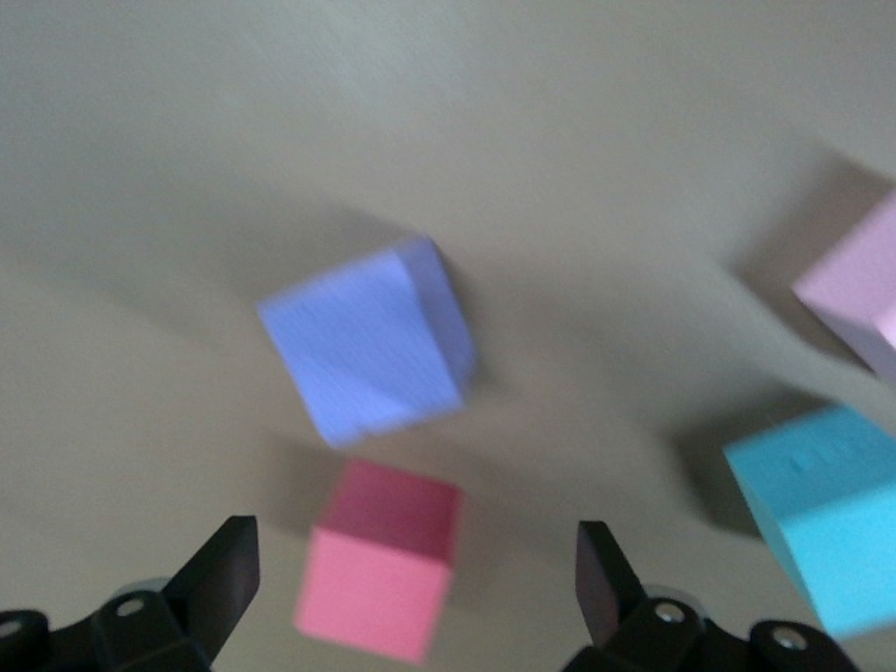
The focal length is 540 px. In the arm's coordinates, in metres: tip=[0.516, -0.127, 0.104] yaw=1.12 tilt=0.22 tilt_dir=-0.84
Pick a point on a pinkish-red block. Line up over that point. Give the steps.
Pinkish-red block: at (381, 556)
Spot straight below the gripper: (450, 402)
Offset right in the image ~ -0.025 m
Offset up in the image ~ -0.048 m
Image right, in the arm's axes = (cos(yaw), sin(yaw)) = (cos(1.12), sin(1.12)) = (0.436, 0.900)
Image up, in the arm's axes = (-sin(yaw), cos(yaw)) = (-0.900, 0.436)
Move = offset right * image right + offset up * image up = -0.025 * (0.436, 0.900) + (-0.048) * (-0.900, 0.436) = (0.032, -0.043) m
Goal = tip + move = (0.516, -0.127) + (0.032, -0.043) = (0.548, -0.170) m
Distance to move = sqrt(0.032**2 + (-0.043)**2) = 0.054 m
Lined up before the move (within 0.02 m)? 0.054 >= 0.02, so no
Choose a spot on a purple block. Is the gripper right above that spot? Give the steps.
Purple block: at (371, 339)
Spot straight below the gripper: (450, 402)
Offset right in the image ~ -0.022 m
Offset up in the image ~ 0.050 m
Image right, in the arm's axes = (cos(yaw), sin(yaw)) = (cos(1.12), sin(1.12)) = (0.436, 0.900)
Image up, in the arm's axes = (-sin(yaw), cos(yaw)) = (-0.900, 0.436)
Move = offset right * image right + offset up * image up = -0.022 * (0.436, 0.900) + 0.050 * (-0.900, 0.436) = (-0.055, 0.002) m
Goal = tip + move = (0.516, -0.127) + (-0.055, 0.002) = (0.461, -0.125) m
Distance to move = sqrt((-0.055)**2 + 0.002**2) = 0.055 m
Lined up (within 0.02 m)? 0.055 >= 0.02, so no
